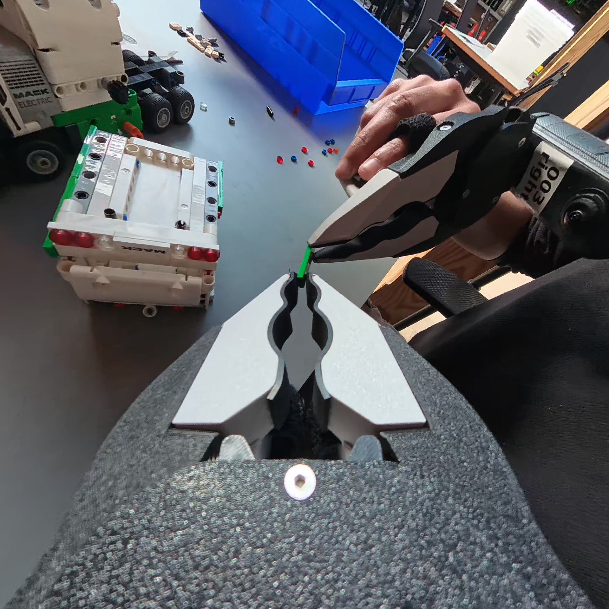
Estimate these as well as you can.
### What distance is the blue bin at pixel (296, 49) from the camera at? A rough figure will do. Tell me briefly.
37 cm from the camera.

### I'd like the distance from the camera to the thin green Lego strip at pixel (304, 263). A rough figure will do. Tell me briefly.
Roughly 15 cm.

### Distance of pixel (592, 287) from camera < 9 cm? Yes or no?
No.

### Estimate the true distance between the thin green Lego strip at pixel (304, 263) and the blue bin at pixel (296, 49). A rough figure will do. Tell me briefly.
40 cm or so.

